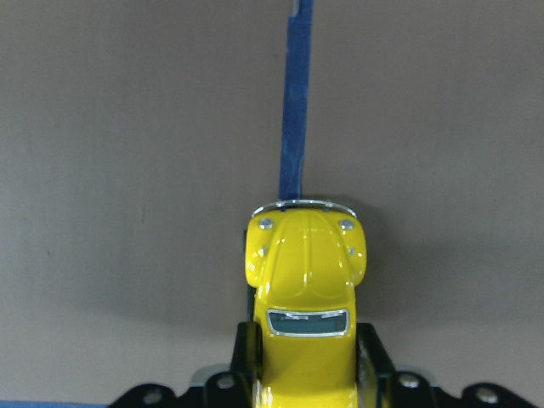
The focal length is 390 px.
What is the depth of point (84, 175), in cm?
16.5
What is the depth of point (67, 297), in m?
0.172
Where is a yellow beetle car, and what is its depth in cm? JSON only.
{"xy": [304, 244], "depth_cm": 14.4}
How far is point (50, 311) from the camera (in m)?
0.172
